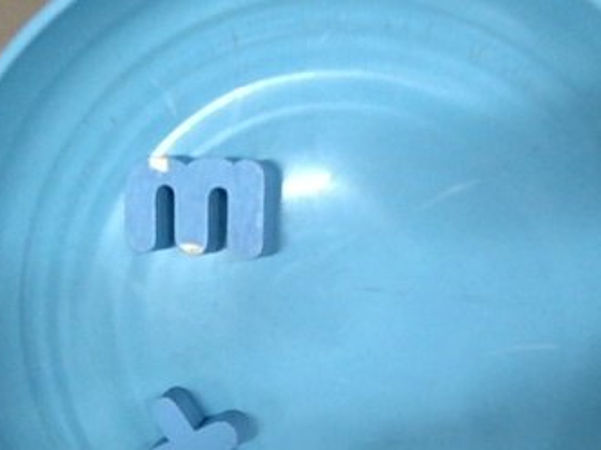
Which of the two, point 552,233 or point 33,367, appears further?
point 33,367

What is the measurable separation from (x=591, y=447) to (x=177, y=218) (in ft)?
0.384

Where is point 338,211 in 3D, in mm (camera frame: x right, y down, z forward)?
(10, -3, 175)

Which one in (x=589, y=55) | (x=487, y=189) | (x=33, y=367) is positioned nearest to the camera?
(x=589, y=55)

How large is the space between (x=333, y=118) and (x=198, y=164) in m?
0.034

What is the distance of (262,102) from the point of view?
176 millimetres

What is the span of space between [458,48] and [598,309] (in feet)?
0.228

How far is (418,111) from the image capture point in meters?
0.167

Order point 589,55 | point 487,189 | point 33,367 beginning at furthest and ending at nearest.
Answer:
1. point 33,367
2. point 487,189
3. point 589,55

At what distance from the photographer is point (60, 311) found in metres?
0.192

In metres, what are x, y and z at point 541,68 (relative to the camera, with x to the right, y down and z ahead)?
(0.054, -0.035, 0.155)

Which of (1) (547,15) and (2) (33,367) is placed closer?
(1) (547,15)

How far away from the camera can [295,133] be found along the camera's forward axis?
0.574 feet

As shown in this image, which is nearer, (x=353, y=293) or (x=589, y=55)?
(x=589, y=55)

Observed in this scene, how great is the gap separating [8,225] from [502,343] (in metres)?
0.127

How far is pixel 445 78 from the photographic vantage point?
0.164 m

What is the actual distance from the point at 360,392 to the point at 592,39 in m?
0.099

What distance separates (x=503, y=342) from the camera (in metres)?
0.168

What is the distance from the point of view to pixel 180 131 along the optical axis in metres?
0.181

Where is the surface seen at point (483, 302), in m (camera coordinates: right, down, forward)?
(0.045, 0.019, 0.168)

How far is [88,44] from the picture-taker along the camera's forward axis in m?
0.170

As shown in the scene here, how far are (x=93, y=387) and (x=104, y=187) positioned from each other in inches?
2.11

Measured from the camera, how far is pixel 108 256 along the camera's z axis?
18.9cm
